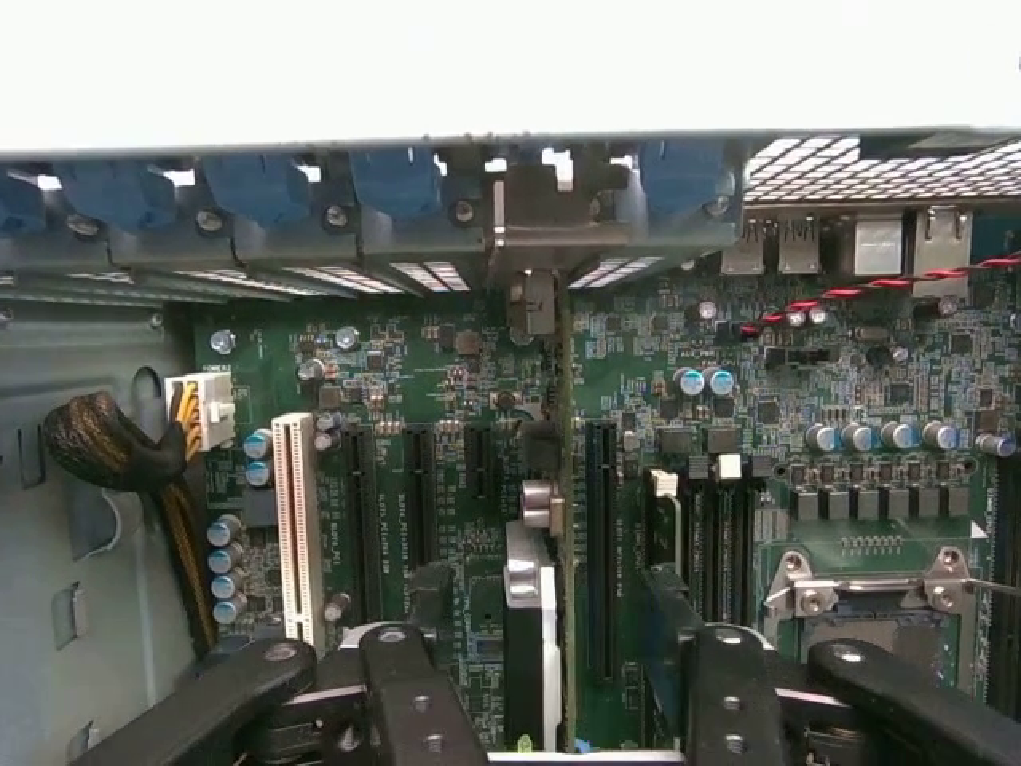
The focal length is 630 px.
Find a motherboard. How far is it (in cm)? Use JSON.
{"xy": [803, 466], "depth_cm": 21.5}
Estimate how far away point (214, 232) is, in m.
0.100
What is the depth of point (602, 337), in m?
0.211
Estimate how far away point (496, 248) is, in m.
0.103
